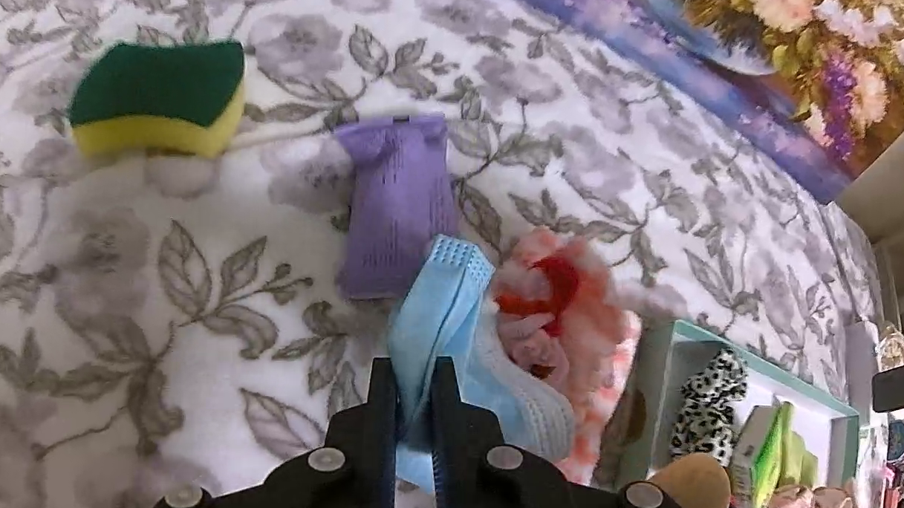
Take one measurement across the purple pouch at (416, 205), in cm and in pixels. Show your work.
Physical span ≈ 5.1 cm
Edge pixels: (351, 207), (454, 205)
Span in pixels = sqrt((454 - 351)^2 + (207 - 205)^2) = 103 px
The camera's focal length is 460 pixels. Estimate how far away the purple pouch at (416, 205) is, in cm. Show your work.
Distance = focal length * physical span / span in pixels = 460 * 5.1 / 103 = 22.8 cm
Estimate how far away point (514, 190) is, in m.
0.267
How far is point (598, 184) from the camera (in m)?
0.280
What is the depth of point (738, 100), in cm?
34.5
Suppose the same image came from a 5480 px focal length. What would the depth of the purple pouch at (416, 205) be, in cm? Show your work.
Distance = focal length * physical span / span in pixels = 5480 * 5.1 / 103 = 271.3 cm
